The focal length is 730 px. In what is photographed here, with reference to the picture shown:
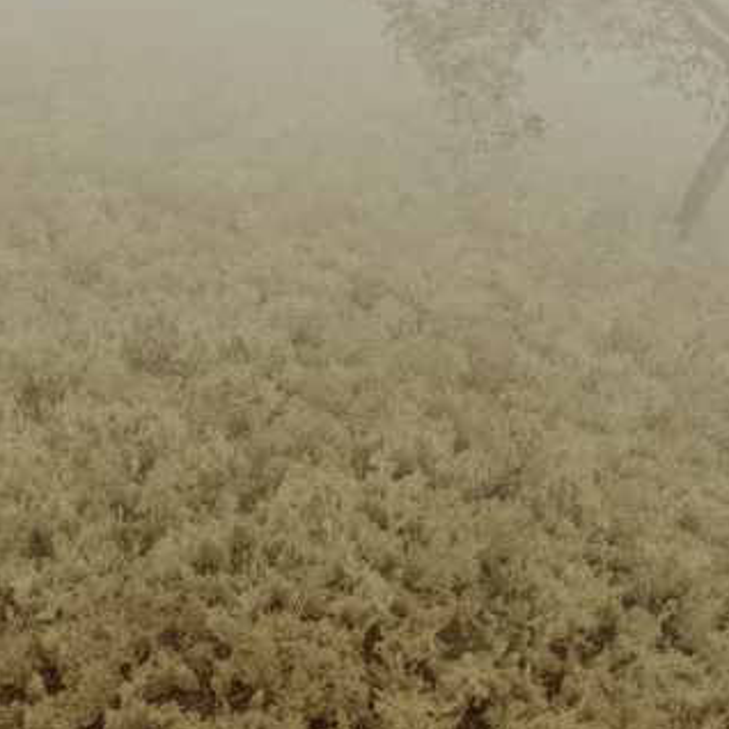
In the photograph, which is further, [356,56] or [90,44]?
[356,56]

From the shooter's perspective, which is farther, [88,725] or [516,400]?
[516,400]

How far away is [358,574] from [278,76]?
43.6 ft

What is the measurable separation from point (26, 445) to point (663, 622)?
223 inches

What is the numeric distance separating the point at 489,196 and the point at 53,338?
7.13m

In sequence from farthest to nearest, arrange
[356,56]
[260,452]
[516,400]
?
[356,56] > [516,400] > [260,452]

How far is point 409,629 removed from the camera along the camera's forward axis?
598cm

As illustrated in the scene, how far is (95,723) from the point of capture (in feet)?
17.5

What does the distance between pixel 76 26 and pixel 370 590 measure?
48.0 ft

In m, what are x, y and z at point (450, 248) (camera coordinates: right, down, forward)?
(1.33, -1.71, 10.84)

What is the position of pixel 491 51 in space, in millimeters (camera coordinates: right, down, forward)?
(1948, -4664, 10860)

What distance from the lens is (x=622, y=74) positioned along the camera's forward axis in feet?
75.3

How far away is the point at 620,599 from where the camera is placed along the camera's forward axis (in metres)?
6.01

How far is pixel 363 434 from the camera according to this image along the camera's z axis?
784 cm

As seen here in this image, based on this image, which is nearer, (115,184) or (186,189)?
(115,184)

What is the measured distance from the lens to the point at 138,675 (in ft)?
17.3

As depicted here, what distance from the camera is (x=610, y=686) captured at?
5.25m

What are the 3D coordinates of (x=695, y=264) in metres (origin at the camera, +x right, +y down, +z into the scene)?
(5.97, -1.80, 12.37)

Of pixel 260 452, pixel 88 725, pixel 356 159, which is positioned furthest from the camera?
pixel 356 159

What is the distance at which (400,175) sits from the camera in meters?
12.9

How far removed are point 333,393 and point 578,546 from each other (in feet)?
10.1

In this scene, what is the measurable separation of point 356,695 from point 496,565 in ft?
5.67

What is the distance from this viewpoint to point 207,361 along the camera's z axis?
813 centimetres
